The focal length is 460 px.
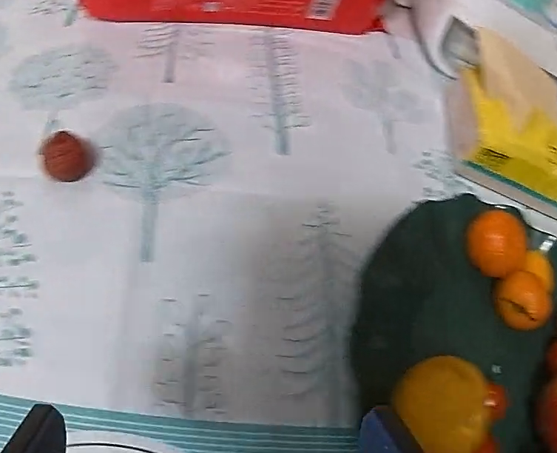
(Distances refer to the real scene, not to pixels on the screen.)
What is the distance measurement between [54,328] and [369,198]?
0.736 ft

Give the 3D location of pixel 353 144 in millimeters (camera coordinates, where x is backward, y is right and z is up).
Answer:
(-345, 58, 63)

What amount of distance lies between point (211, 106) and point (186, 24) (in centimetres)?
11.3

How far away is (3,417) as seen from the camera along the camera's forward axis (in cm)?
19.0

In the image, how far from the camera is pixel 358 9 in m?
0.398

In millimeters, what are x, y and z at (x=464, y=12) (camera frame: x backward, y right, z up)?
(-357, 173, 197)

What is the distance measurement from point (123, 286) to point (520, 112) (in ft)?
1.042

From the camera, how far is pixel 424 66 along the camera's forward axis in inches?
17.17

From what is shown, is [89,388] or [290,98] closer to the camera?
[89,388]

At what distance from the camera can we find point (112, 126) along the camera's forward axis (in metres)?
0.302

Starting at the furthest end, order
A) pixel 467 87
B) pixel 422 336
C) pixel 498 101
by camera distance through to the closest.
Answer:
1. pixel 467 87
2. pixel 498 101
3. pixel 422 336

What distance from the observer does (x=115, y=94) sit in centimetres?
31.9

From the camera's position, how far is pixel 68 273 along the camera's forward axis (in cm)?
24.0

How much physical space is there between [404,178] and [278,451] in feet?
0.719

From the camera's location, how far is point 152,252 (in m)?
0.260

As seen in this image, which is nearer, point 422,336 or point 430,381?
point 430,381

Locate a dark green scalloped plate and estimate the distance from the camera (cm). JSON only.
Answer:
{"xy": [418, 295], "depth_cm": 28.1}

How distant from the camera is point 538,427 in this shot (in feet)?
0.787
